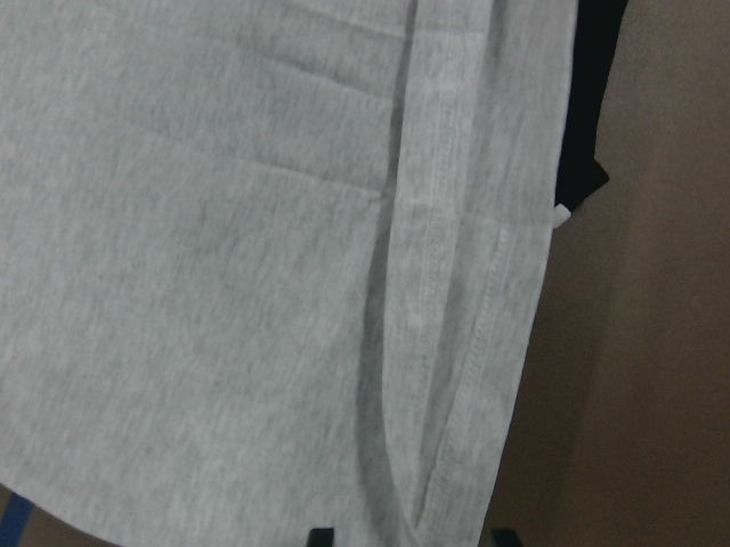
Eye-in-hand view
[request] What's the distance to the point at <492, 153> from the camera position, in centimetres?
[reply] 20.5 centimeters
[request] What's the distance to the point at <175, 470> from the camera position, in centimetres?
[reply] 19.1 centimeters
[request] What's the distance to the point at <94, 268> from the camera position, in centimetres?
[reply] 20.1 centimeters
